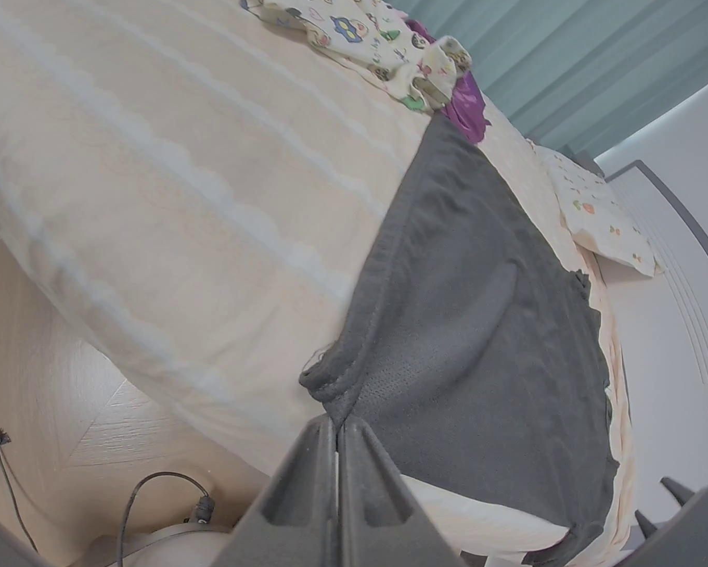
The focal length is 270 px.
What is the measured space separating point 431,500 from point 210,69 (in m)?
0.327

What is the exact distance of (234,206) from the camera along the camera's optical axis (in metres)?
0.124

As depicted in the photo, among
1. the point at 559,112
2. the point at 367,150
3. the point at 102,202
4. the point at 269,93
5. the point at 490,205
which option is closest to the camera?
the point at 102,202

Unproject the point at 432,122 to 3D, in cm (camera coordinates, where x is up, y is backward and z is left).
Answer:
(21.6, -32.6, -10.7)

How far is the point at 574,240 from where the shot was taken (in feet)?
2.263

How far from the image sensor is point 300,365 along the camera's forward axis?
119 millimetres

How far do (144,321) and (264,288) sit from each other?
56 millimetres

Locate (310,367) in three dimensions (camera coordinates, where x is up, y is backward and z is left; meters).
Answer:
(-0.038, -0.118, 0.019)

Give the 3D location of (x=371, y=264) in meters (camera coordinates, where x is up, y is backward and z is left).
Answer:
(0.011, -0.158, -0.010)

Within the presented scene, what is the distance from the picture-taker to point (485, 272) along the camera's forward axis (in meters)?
0.232

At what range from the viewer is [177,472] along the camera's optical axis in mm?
349

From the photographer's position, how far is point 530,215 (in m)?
0.453

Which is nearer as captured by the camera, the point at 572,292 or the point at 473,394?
the point at 473,394

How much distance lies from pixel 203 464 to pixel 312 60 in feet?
2.044

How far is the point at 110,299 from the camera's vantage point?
0.090 meters

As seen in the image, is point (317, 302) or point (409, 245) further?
point (409, 245)

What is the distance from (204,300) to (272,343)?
3.5 cm

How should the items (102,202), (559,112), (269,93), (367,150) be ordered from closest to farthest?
(102,202), (269,93), (367,150), (559,112)

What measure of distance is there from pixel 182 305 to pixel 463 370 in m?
0.168

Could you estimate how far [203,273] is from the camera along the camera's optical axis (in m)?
0.107

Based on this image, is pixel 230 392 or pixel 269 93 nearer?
pixel 230 392

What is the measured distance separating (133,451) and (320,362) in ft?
1.551

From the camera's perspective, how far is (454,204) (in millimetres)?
244
